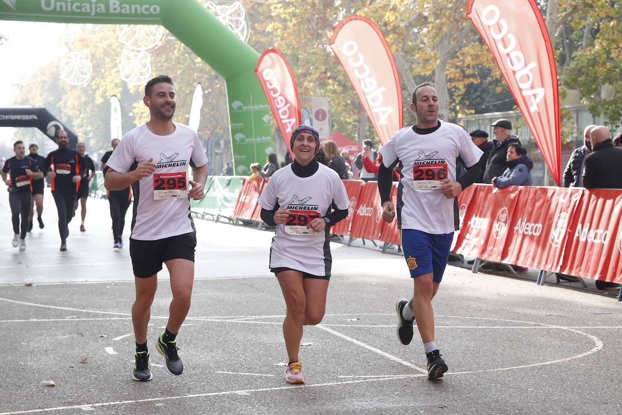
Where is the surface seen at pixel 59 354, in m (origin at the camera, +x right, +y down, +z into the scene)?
(-1.90, 1.11, 7.20)

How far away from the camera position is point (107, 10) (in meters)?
22.5

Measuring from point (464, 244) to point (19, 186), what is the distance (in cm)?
796

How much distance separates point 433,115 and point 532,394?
2.04 metres

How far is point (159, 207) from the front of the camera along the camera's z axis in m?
6.19

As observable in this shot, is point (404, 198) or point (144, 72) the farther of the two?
point (144, 72)

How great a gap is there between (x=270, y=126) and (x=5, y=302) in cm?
1748

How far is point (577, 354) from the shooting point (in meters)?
7.09

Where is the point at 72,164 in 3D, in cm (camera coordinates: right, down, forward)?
(-405, -74, 1626)

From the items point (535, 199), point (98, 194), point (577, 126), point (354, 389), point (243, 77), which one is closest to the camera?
point (354, 389)

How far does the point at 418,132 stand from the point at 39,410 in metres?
3.13

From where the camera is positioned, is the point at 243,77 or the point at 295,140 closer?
the point at 295,140

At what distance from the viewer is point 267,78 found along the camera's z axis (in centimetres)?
2317

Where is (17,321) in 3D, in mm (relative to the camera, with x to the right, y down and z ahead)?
(-2710, 1057, 8855)

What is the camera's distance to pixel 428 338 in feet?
21.1

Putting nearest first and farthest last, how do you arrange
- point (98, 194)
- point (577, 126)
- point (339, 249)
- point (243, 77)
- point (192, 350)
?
point (192, 350)
point (339, 249)
point (243, 77)
point (577, 126)
point (98, 194)

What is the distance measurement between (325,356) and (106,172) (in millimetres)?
2116

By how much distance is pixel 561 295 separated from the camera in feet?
34.4

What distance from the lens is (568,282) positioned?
11617mm

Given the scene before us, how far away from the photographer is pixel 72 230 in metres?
22.2

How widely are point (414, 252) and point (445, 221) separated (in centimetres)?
32

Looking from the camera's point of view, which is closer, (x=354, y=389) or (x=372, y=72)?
(x=354, y=389)

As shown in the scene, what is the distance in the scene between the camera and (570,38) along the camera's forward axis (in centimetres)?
4329
